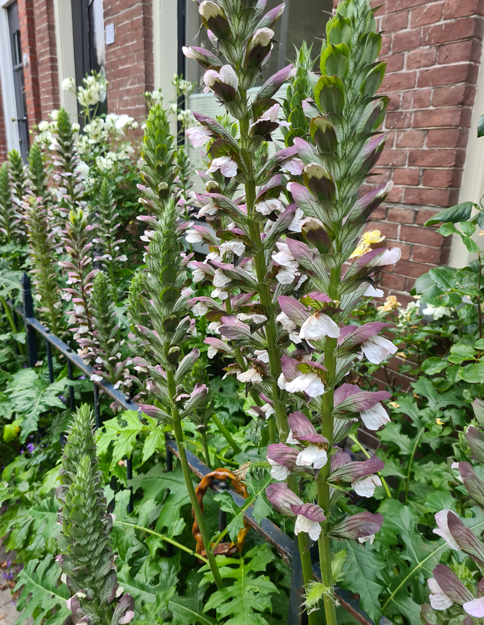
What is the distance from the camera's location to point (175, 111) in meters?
4.16

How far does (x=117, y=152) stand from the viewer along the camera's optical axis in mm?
4695

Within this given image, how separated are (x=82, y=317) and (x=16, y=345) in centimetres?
162

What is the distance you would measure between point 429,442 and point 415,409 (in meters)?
0.16

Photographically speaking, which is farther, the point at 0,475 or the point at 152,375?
the point at 0,475

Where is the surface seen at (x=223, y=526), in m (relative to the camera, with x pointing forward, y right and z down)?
(1.40, -0.06, 0.70)

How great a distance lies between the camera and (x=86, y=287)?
97.4 inches

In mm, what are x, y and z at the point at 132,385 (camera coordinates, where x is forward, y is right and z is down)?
(2262, -583, 390)

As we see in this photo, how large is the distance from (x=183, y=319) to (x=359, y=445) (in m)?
1.34

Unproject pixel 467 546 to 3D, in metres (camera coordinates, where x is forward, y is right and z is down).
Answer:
(0.55, 0.29, 0.31)

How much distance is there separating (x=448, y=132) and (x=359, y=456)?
1978 mm

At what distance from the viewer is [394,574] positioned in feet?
4.11

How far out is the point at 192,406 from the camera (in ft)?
4.00

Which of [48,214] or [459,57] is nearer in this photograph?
[459,57]

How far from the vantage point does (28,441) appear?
3.01 metres

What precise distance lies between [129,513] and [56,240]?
2324 millimetres

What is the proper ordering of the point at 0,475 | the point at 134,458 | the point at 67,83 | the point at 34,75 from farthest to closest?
1. the point at 34,75
2. the point at 67,83
3. the point at 0,475
4. the point at 134,458

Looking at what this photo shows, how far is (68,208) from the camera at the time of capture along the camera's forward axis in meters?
3.53

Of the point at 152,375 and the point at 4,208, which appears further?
the point at 4,208

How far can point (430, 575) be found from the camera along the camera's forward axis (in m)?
1.20

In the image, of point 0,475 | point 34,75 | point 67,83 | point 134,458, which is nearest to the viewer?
point 134,458

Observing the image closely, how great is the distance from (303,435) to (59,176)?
3.32m

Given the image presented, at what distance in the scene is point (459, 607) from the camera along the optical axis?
0.61 meters
